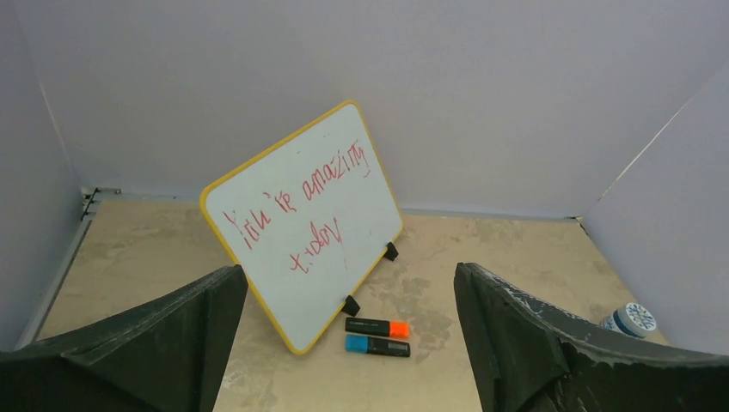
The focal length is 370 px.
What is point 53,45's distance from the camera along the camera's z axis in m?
0.51

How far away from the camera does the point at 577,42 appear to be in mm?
650

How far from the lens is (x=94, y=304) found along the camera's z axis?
53.2 cm

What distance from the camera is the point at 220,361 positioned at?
12.4cm

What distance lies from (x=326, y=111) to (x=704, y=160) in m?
0.78

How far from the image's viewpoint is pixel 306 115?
663 mm

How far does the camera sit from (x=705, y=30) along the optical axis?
675 millimetres

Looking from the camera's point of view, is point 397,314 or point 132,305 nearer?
point 132,305

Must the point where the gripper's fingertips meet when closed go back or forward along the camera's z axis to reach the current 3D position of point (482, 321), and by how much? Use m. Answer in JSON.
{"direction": "back", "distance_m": 0.029}

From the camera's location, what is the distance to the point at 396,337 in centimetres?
61.0

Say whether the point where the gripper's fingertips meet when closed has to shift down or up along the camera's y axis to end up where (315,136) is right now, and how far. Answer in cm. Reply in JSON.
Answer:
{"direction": "up", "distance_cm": 14.0}

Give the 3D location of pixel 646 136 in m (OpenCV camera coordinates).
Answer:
(0.645, -0.171, 0.852)

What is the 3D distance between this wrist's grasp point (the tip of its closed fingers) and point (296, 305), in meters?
0.41

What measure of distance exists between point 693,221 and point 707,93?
0.27 m

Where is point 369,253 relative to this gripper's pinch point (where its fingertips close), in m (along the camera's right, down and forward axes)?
(0.006, 0.055, 0.519)

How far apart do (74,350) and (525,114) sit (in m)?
0.80

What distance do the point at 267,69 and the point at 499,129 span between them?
0.47 metres

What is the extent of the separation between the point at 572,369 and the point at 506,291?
0.04m

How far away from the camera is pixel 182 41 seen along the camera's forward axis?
0.54m

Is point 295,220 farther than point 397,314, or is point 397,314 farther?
point 397,314

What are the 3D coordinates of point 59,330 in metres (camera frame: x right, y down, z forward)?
(-0.421, 0.165, 0.496)

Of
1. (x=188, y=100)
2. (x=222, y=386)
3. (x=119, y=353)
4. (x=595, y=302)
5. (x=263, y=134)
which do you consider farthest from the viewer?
(x=595, y=302)

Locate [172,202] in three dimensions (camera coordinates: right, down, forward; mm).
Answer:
(-379, -13, 704)

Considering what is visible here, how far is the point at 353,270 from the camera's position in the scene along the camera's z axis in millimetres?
630

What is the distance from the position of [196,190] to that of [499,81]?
62.4 centimetres

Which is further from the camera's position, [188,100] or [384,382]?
[188,100]

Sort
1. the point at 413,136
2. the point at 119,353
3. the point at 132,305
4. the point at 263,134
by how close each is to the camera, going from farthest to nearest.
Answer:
the point at 413,136, the point at 263,134, the point at 132,305, the point at 119,353
